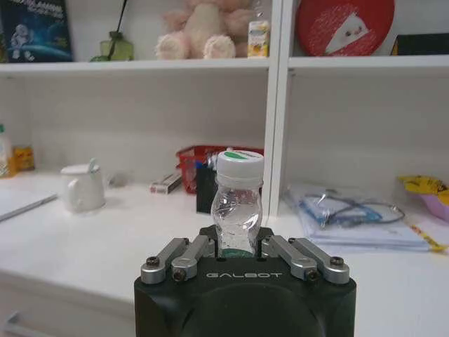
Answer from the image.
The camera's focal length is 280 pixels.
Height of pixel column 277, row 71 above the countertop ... 31.5 centimetres
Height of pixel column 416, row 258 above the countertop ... 0.0 centimetres
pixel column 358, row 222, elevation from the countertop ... 1.7 centimetres
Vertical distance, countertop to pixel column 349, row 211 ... 3.2 centimetres
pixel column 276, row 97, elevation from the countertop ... 26.3 centimetres
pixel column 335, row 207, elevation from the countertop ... 3.9 centimetres
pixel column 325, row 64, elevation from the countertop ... 32.7 centimetres
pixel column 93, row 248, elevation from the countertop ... 0.0 centimetres
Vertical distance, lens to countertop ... 26.3 centimetres
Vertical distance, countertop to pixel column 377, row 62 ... 32.9 centimetres
